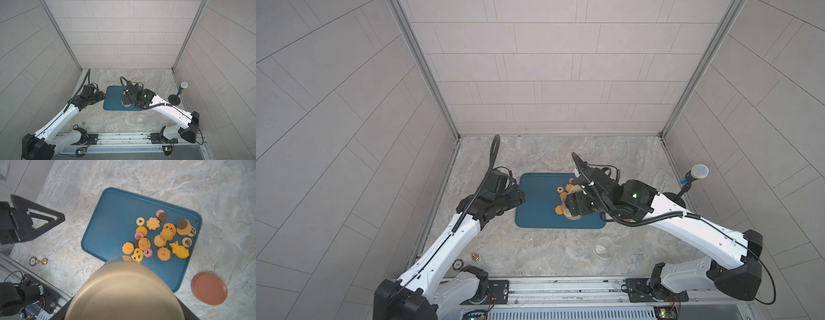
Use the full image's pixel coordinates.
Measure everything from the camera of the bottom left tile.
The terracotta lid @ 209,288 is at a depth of 26.3 cm.
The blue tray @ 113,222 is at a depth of 36.1 cm.
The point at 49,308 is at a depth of 34.9 cm.
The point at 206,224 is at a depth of 30.2 cm.
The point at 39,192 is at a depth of 50.8 cm.
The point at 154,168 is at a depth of 36.6 cm.
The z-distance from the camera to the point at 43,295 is 36.2 cm.
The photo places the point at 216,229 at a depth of 29.4 cm.
